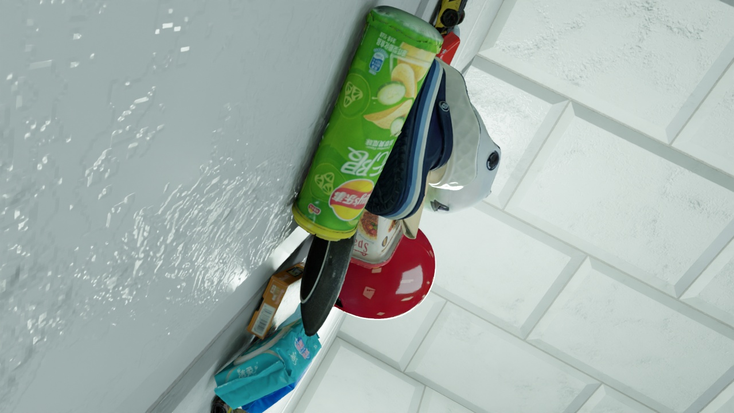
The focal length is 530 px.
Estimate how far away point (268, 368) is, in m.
0.610
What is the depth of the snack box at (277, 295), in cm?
69.7
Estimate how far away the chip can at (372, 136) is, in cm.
50.1
